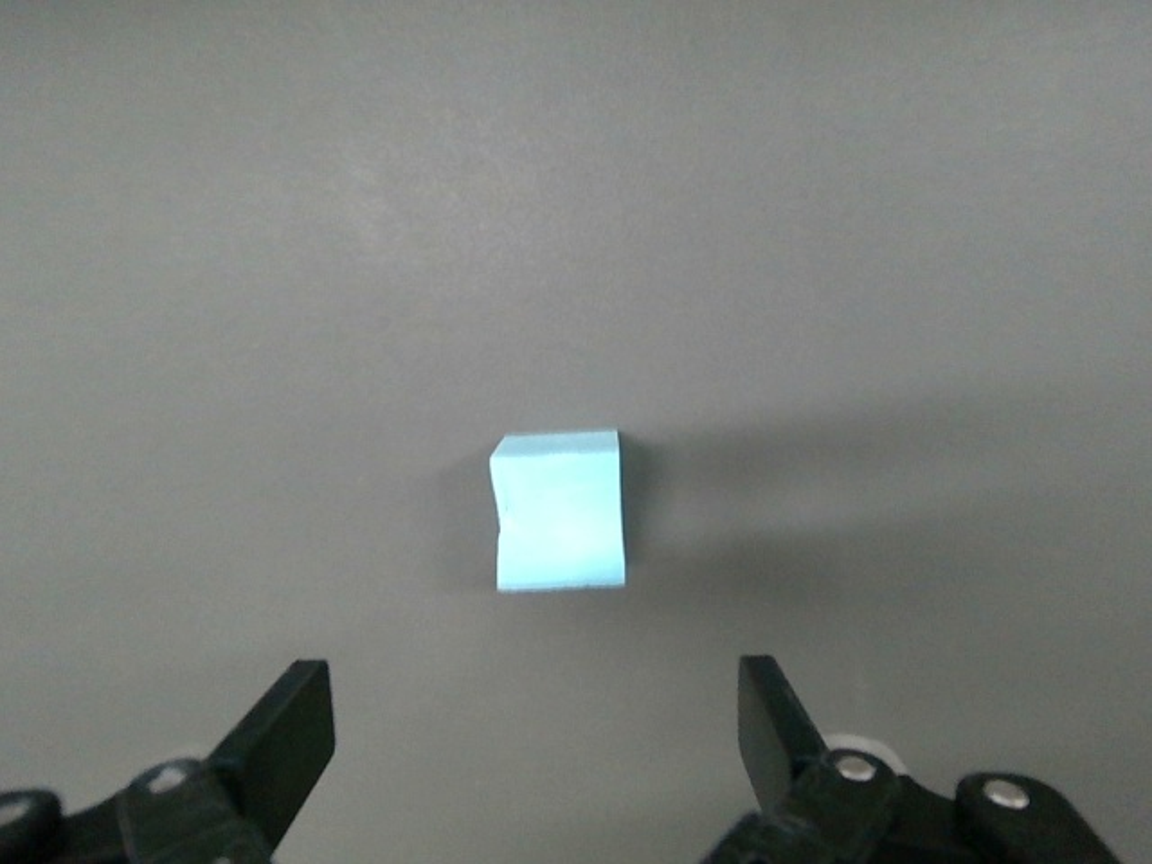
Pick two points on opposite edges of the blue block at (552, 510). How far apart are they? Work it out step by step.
True span ≈ 5.1 cm
Endpoints: (499, 513), (620, 508)
Span in pixels = √((620 - 499)² + (513 - 508)²) = 121 px
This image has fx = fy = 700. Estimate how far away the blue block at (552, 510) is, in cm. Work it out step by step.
Distance = focal length · true span / span in pixels = 700 · 5.1 / 121 = 29.5 cm
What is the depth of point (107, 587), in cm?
38.2
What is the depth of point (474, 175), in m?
0.342
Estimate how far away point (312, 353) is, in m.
0.359
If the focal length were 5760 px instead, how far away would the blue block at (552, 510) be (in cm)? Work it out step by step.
Distance = focal length · true span / span in pixels = 5760 · 5.1 / 121 = 242.8 cm
